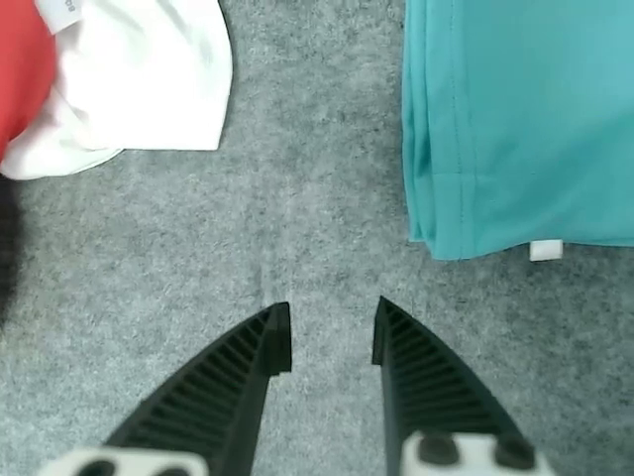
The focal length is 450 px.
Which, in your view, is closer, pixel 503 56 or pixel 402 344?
pixel 402 344

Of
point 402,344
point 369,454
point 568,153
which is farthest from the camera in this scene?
point 369,454

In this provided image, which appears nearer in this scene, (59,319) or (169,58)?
(169,58)

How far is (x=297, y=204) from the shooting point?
224 mm

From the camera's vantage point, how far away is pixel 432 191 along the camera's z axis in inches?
8.24

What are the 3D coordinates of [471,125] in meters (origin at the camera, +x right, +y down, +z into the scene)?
(0.072, -0.052, 0.208)

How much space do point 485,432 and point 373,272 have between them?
0.477ft

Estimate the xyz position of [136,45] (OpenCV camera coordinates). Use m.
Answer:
(-0.083, -0.089, 0.207)

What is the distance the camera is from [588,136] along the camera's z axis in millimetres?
205

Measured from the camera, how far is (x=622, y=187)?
0.206 m

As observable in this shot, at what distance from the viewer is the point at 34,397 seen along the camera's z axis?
0.812 feet

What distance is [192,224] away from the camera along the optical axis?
231mm

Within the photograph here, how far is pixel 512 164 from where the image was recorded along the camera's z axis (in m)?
0.207

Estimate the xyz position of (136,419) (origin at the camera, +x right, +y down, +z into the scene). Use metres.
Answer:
(-0.034, 0.034, 0.085)

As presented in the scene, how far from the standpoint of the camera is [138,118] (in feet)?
0.707

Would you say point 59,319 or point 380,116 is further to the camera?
point 59,319

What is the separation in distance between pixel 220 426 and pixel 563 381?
197 millimetres

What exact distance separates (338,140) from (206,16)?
0.280ft

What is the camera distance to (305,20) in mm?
218

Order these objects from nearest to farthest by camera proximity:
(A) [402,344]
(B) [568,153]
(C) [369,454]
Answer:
(A) [402,344]
(B) [568,153]
(C) [369,454]

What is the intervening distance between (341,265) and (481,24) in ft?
0.425

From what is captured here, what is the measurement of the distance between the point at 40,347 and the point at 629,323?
30.3cm
